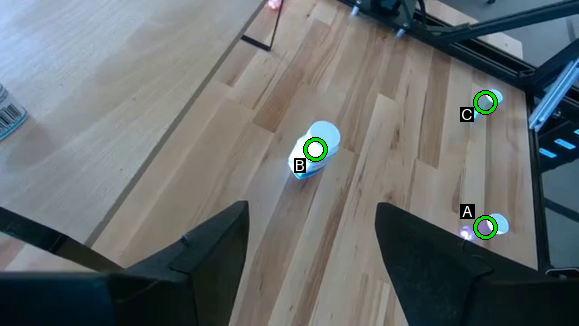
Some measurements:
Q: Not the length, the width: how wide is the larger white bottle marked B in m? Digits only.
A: 0.047
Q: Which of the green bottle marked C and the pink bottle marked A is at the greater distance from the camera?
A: green bottle
